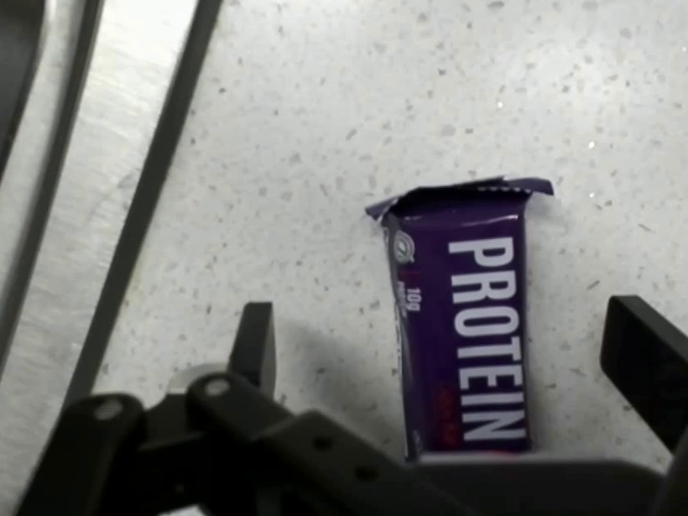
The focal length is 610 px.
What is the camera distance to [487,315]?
16.7cm

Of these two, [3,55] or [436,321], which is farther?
[3,55]

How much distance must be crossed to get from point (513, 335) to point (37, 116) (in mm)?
156

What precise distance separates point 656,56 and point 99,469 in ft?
0.57

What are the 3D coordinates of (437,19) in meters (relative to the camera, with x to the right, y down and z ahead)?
(0.027, -0.068, 0.176)

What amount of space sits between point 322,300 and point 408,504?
0.366ft

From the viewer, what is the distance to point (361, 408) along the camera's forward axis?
191 mm

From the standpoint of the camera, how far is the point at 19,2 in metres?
0.30

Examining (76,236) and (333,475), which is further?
(76,236)

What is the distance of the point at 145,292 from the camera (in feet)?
0.62

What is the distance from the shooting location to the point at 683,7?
17.3 cm

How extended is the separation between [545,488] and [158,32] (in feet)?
0.51

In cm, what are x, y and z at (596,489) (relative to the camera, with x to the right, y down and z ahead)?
(3.6, 3.3, 9.0)

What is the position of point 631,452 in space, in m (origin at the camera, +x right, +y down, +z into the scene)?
(0.087, 0.059, 0.189)

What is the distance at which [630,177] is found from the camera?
0.587ft

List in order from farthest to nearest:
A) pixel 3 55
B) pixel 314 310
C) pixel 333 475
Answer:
pixel 3 55 > pixel 314 310 > pixel 333 475

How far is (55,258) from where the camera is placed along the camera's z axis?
186 millimetres

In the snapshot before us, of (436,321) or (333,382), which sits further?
(333,382)

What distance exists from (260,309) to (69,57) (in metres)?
0.10

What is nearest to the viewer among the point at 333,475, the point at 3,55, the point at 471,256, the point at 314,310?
the point at 333,475

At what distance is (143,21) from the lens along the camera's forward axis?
0.579 ft

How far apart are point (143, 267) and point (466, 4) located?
0.12 m

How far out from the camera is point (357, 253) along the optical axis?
0.608ft
